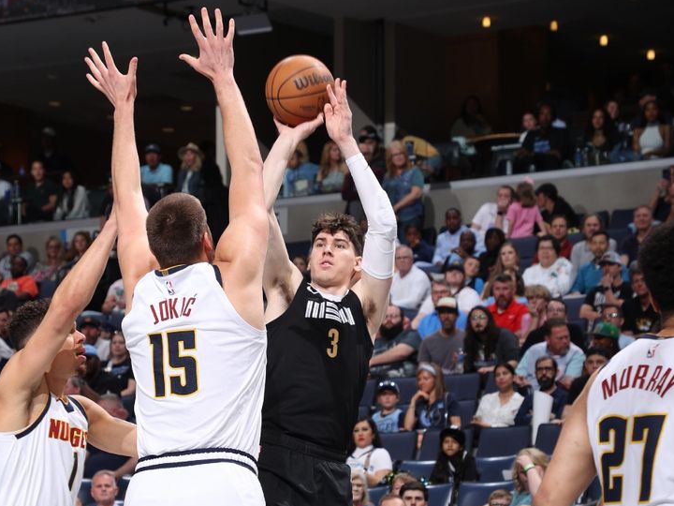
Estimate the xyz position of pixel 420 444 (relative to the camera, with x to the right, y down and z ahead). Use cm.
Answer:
(73, 168, 1108)

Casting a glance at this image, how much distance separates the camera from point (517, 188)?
15753 mm

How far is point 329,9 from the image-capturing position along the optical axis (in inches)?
796

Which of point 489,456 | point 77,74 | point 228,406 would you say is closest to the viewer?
point 228,406

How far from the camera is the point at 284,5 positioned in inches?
790

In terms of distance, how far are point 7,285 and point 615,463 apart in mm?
14897

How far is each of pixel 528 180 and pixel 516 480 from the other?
6.63 meters

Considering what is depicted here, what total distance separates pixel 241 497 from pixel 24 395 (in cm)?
133

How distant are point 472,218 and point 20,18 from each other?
7711 mm

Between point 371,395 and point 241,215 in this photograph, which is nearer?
point 241,215

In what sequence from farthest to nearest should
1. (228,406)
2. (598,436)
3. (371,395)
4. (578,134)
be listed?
(578,134) > (371,395) > (228,406) > (598,436)

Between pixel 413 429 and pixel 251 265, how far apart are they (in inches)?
284

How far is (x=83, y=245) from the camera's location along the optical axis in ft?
58.7

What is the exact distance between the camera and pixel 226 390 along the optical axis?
14.1 feet

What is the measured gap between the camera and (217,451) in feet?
14.0

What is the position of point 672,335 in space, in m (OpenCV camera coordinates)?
(0.94, 0.23, 3.55)

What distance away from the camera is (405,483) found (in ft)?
30.5

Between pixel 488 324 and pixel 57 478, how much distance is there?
7.15 m

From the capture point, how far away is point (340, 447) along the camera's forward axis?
17.4ft

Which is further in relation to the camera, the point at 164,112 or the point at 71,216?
the point at 164,112

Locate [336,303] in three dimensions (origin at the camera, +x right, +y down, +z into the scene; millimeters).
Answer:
(-2, 218, 5507)

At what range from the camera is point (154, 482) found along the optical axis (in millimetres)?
4263

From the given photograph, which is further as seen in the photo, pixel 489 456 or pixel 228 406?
pixel 489 456
